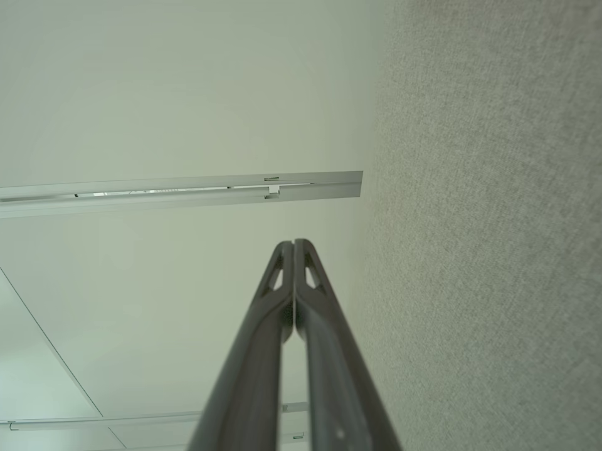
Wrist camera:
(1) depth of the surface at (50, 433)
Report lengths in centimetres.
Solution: About 124.4 centimetres.
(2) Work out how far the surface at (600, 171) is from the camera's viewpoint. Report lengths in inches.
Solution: That's 4.6 inches.
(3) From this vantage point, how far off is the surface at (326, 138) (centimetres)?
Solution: Close to 70.6 centimetres.
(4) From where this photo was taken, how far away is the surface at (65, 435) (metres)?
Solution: Approximately 1.261 metres.
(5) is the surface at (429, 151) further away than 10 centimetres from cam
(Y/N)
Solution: Y.
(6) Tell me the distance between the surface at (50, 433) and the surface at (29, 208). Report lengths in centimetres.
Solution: Roughly 116.6 centimetres in a straight line.
